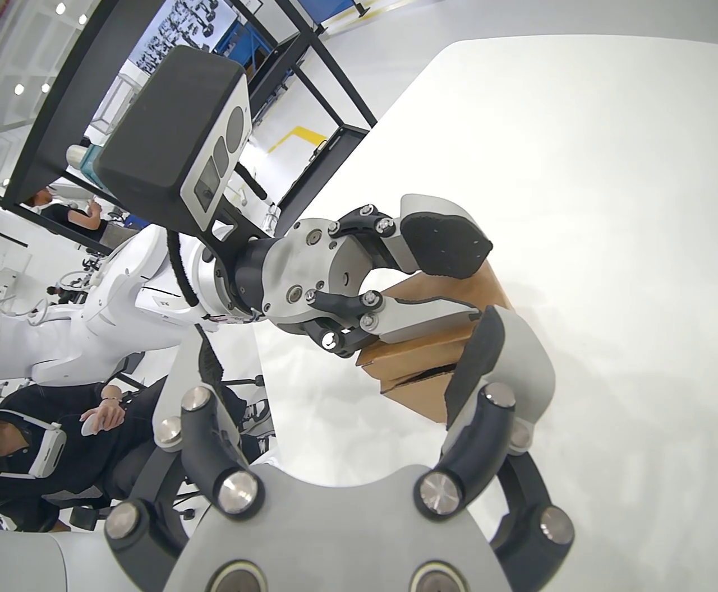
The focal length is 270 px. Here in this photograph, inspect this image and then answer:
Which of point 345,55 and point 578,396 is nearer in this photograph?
point 578,396

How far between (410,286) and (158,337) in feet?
0.888

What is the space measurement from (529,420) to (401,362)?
0.086 m

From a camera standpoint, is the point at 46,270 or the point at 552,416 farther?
the point at 46,270

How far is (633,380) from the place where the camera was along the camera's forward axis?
15.4 centimetres

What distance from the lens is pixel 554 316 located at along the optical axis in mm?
197

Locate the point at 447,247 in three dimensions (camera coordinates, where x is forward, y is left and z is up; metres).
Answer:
(0.140, -0.053, 0.025)

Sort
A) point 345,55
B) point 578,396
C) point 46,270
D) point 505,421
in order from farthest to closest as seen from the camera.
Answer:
point 46,270, point 345,55, point 578,396, point 505,421

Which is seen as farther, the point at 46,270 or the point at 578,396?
the point at 46,270

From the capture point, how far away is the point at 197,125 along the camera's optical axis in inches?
3.76

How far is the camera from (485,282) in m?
0.153

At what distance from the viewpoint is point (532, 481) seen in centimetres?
7.3

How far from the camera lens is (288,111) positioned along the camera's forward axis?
282.1 centimetres

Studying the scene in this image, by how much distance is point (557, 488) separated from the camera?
158 mm

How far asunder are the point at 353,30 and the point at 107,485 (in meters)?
3.936

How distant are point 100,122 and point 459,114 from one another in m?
3.879

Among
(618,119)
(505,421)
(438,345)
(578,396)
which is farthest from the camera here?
(618,119)

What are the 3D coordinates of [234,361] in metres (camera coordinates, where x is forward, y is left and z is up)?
(1.557, 0.636, -0.383)

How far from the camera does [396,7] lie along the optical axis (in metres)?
2.193

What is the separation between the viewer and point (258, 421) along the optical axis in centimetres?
107.2

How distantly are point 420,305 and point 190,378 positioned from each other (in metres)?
0.103

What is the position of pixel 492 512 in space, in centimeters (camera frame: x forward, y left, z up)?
(17.5, -10.0, -14.6)

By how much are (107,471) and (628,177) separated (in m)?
1.317
